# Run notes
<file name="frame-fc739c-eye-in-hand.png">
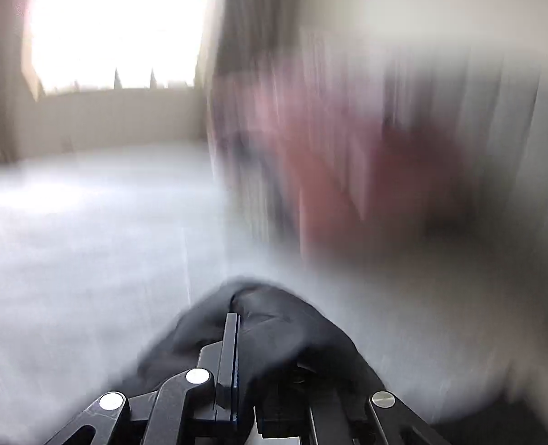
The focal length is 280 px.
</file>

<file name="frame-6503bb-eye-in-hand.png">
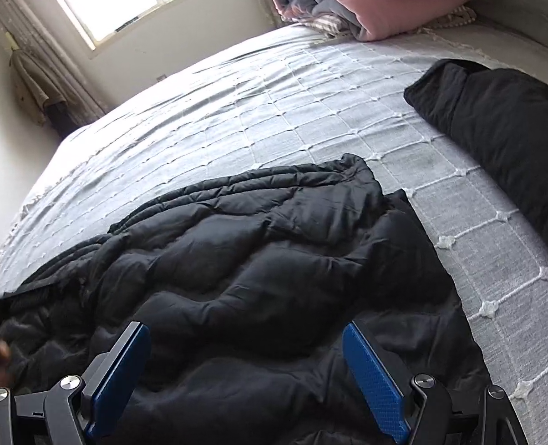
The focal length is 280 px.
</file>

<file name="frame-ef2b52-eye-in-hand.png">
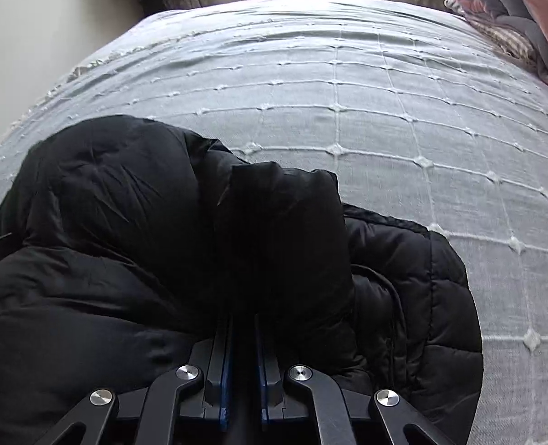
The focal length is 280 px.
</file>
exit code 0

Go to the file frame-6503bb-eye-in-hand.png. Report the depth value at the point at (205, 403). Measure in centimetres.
11.9 cm.
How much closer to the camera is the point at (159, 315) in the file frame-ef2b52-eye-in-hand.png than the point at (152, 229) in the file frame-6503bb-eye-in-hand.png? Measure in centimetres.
11.8 cm.
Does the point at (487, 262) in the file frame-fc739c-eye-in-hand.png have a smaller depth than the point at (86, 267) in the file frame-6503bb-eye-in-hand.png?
No.
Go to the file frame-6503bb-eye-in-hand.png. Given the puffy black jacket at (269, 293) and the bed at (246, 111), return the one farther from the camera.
The bed.
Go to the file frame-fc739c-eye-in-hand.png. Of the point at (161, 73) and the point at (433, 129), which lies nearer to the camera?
The point at (433, 129).
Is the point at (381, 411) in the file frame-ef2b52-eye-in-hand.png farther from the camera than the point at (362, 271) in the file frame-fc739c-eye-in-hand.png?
No.
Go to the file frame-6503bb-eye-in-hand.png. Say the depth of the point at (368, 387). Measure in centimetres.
7.9 cm.
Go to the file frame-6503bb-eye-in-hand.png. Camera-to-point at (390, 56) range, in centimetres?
48.4 cm.
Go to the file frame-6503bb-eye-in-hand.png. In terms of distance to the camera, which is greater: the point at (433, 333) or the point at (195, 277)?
The point at (195, 277).
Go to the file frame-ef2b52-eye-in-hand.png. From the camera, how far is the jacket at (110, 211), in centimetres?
13.5 cm.
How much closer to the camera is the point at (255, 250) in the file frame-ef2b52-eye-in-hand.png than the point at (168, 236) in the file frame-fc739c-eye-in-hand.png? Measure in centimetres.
50.2 cm.
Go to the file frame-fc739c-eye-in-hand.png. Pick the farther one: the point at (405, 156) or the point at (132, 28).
The point at (132, 28).
